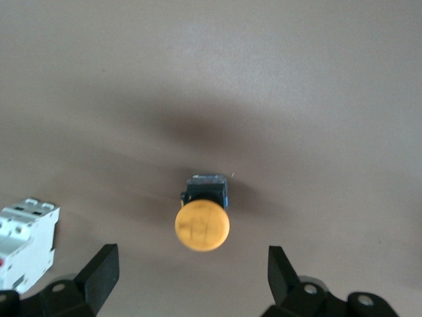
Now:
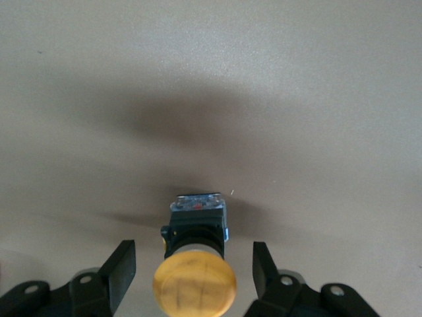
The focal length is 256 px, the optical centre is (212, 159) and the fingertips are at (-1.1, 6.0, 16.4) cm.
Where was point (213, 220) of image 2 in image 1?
[217, 190]
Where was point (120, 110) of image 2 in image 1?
[153, 113]
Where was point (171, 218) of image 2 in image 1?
[187, 188]
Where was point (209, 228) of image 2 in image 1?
[214, 195]
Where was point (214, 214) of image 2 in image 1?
[218, 187]
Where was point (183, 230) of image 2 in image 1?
[196, 194]
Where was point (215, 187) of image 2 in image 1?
[220, 171]
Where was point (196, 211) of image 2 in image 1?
[205, 185]
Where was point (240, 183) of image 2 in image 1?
[239, 169]
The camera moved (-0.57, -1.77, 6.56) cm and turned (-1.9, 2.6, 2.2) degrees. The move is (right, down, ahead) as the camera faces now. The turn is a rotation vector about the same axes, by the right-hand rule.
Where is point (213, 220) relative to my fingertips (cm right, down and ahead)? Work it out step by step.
Same point in image 1: (217, 190)
Lens distortion: small
With the camera's turn undone = (217, 190) rotated by (1.9, -2.6, -2.2) degrees = (206, 181)
Parallax in y = 181 - 220 = -39 px
Pixels from centre = 181 - 159 = 22 px
Depth = (focal length · move down - pixels from centre · move ahead) / parallax = (256 · (-1.77) - 22 · 6.56) / (-39) = (-453.12 - 144.32) / (-39) = -597.44 / (-39) = 15.3 cm
Right of the camera = (x - centre x) · depth / focal length = (213 - 212) · 15.3 / 256 = 0.1 cm
Down from the camera = (y - centre y) · depth / focal length = (220 - 159) · 15.3 / 256 = 3.6 cm
From the fingertips = (right, down, depth) - fingertips = (0.1, 3.6, 15.3) - (-1.1, 6.0, 16.4) = (1.2, -2.4, -1.1) cm
Between the fingers? no
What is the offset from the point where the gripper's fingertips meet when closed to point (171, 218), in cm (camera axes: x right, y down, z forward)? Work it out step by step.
Same point in image 1: (187, 188)
Lens distortion: small
With the camera's turn undone = (187, 188) rotated by (1.9, -2.6, -2.2) degrees = (176, 181)
Parallax in y = 181 - 218 = -37 px
Pixels from centre = 181 - 159 = 22 px
Depth = (focal length · move down - pixels from centre · move ahead) / parallax = (256 · (-1.77) - 22 · 6.56) / (-37) = (-453.12 - 144.32) / (-37) = -597.44 / (-37) = 16.1 cm
Right of the camera = (x - centre x) · depth / focal length = (171 - 212) · 16.1 / 256 = -2.6 cm
Down from the camera = (y - centre y) · depth / focal length = (218 - 159) · 16.1 / 256 = 3.7 cm
From the fingertips = (right, down, depth) - fingertips = (-2.6, 3.7, 16.1) - (-1.1, 6.0, 16.4) = (-1.5, -2.3, -0.3) cm
Between the fingers? no
